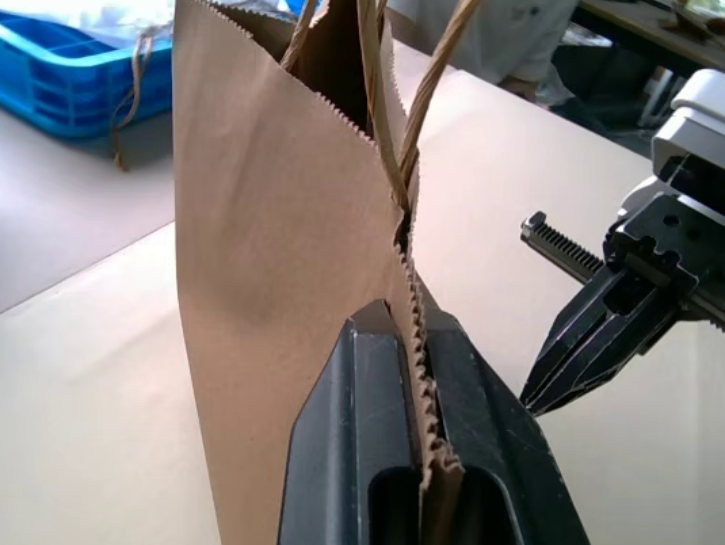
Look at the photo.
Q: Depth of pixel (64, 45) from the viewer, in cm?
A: Close to 39 cm.
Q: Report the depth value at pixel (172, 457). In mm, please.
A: Around 222 mm.
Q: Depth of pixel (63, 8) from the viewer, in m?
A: That's 0.36 m.
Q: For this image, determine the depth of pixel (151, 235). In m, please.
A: Approximately 0.32 m.
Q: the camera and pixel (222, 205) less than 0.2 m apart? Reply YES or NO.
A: YES.
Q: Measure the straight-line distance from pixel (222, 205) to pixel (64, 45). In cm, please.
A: It's about 33 cm.
